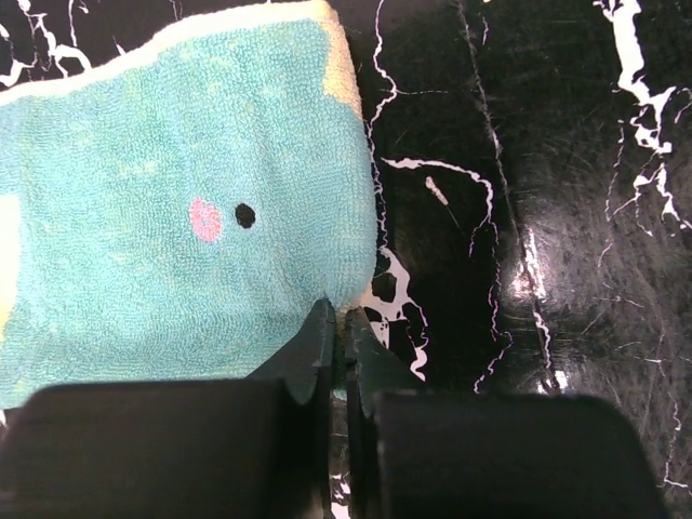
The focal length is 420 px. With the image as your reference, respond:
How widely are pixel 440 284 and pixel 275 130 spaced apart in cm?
7.6

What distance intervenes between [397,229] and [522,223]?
4.1cm

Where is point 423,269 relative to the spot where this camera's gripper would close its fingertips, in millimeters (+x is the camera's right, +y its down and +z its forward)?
(28, -17, -3)

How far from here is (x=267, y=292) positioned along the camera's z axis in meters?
0.145

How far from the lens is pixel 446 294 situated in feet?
0.474

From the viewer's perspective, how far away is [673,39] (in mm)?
121

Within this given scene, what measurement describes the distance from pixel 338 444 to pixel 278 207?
81mm

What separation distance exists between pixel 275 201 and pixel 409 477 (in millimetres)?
120

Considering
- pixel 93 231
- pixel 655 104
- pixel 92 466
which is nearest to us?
pixel 92 466

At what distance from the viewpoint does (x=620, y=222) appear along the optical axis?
0.129m

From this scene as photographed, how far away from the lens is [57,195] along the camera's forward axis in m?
0.168

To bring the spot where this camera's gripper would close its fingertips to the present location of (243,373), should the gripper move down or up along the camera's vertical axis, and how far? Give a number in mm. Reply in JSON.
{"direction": "down", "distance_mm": 19}

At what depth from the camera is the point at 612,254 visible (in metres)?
0.130

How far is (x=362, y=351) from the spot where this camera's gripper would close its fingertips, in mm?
50

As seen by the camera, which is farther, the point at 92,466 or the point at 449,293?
the point at 449,293

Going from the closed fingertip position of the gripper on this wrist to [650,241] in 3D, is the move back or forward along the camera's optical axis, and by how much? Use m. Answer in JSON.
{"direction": "back", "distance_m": 0.022}

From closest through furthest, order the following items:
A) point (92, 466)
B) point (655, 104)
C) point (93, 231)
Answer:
point (92, 466) < point (655, 104) < point (93, 231)

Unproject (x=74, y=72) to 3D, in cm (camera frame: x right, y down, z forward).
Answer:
(-11.8, -8.2, 18.0)

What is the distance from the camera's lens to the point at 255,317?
0.147m

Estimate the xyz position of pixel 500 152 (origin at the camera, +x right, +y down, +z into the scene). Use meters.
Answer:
(0.050, -0.036, 0.136)

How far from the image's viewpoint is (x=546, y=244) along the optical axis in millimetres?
135

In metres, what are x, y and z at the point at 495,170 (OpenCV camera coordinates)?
(0.048, -0.030, 0.137)

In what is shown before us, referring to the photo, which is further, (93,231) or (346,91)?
(93,231)

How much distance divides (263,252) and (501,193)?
82mm

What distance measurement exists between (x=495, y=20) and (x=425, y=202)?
0.203 feet

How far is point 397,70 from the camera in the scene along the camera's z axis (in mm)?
143
